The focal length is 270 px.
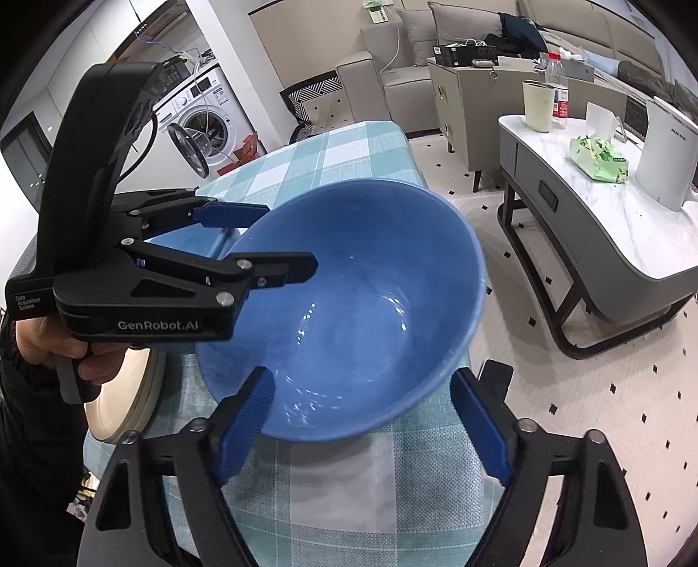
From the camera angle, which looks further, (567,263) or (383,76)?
(383,76)

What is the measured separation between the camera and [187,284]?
8.7cm

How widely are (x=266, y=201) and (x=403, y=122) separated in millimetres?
1186

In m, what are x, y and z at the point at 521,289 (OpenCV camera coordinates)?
(0.442, -0.034, 0.650)

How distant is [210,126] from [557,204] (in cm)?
187.7

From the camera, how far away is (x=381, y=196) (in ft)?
0.574

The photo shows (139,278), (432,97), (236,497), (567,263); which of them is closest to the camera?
(139,278)

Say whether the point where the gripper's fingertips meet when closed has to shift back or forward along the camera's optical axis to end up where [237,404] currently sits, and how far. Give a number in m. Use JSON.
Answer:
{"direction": "back", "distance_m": 0.044}

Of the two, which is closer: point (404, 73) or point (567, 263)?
point (567, 263)

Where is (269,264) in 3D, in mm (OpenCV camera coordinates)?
(-48, -20, 134)

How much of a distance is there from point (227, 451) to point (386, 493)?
0.122 m

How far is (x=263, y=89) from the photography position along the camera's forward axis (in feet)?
4.045

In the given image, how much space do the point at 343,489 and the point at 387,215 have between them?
0.629 ft

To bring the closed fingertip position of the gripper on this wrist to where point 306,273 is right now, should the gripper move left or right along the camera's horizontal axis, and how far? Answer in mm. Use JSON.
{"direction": "left", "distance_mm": 34}

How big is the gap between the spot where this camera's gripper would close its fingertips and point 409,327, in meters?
0.060

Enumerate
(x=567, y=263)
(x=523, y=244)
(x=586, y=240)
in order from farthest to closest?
(x=523, y=244) > (x=567, y=263) > (x=586, y=240)

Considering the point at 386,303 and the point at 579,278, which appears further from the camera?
the point at 579,278

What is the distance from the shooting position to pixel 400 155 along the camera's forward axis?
0.344 m

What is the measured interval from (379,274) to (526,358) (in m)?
0.548

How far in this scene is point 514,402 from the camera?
51.1 centimetres

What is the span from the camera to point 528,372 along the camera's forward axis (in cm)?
53.4

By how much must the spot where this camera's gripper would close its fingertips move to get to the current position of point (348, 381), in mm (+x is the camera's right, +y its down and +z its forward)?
(-10, 16, 43)

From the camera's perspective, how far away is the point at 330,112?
1.728 meters

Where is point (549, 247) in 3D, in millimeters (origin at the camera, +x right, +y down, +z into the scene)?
(598, -176, 687)

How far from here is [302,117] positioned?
173.6 cm

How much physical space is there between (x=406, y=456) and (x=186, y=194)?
0.242 meters

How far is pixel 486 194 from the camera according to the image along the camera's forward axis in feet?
2.904
